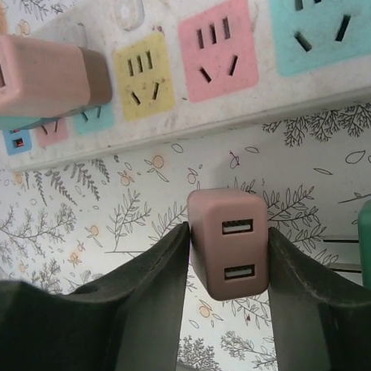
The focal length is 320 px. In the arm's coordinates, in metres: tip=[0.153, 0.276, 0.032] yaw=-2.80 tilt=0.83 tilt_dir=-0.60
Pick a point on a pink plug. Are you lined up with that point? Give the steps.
Pink plug: pixel (230, 255)
Spot straight below the gripper: (226, 234)
Offset right in the image ≈ 0.016 m
Offset up in the image ≈ 0.002 m
Image right, in the arm's axes = (cos(yaw), sin(yaw)) = (cos(-2.80), sin(-2.80)) = (-0.942, -0.335)
Image up, in the arm's axes = (-sin(yaw), cos(yaw)) = (0.335, -0.942)
Move = offset right × image right + offset up × image up = 0.016 × (-0.942, -0.335) + 0.002 × (0.335, -0.942) = (-0.014, -0.007) m
Goal = tip + move = (0.153, 0.276) + (-0.014, -0.007) = (0.139, 0.269) m
Distance to move = √((-0.014)² + (-0.007)²) = 0.016 m
Lined up (within 0.02 m)? 0.016 < 0.02, so yes
